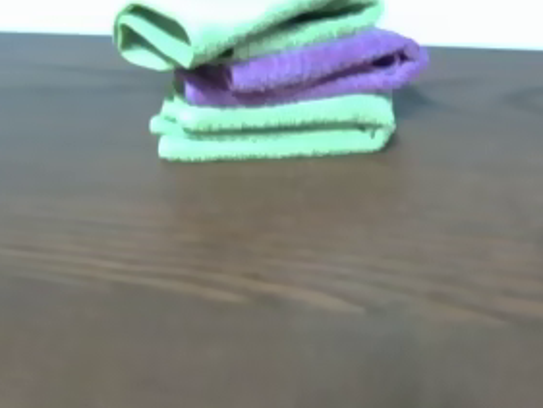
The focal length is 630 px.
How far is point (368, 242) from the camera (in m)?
0.362
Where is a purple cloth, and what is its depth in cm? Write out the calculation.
Location: (368, 62)
Edge pixels: (184, 88), (425, 53)
Span in pixels = √((425 - 184)² + (88 - 53)²) = 244 px
Real span ≈ 16.2 cm
Distance = focal length × real span / span in pixels = 630 × 16.2 / 244 = 41.8 cm
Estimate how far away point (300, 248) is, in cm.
36.0
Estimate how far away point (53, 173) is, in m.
0.426
